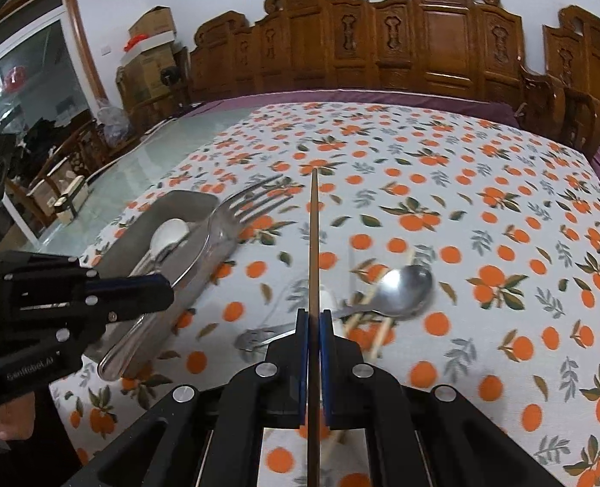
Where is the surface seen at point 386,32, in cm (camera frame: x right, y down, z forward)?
(37.5, -96.9, 87.1)

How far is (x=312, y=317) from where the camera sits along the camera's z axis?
11.9cm

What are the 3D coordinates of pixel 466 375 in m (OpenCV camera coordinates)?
(0.116, 0.093, 0.142)

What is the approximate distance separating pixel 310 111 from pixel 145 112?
1.614m

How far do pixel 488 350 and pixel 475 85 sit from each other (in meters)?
1.140

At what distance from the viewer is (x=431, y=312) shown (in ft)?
0.605

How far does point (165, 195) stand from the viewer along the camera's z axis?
0.309 meters

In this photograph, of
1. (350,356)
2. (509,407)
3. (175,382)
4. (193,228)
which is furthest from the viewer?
(193,228)

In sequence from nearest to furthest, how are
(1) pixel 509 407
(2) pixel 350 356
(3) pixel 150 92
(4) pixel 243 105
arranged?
(2) pixel 350 356, (1) pixel 509 407, (4) pixel 243 105, (3) pixel 150 92

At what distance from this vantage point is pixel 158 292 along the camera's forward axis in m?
0.131

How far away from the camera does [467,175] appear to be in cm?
29.5

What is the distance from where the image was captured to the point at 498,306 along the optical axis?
0.553 ft

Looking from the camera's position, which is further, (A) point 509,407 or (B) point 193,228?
(B) point 193,228

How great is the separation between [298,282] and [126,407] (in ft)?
0.687

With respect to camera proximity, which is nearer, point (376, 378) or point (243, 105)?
point (376, 378)

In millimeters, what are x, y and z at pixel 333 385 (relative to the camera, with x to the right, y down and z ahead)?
(10, 45, 75)

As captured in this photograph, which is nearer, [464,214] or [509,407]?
[509,407]

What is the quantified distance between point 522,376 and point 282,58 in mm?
1607

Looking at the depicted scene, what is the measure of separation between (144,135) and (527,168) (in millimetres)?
1936

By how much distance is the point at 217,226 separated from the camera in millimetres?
255

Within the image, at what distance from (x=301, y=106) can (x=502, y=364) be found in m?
0.679

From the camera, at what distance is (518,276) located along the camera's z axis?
180 mm

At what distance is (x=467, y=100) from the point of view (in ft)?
2.650
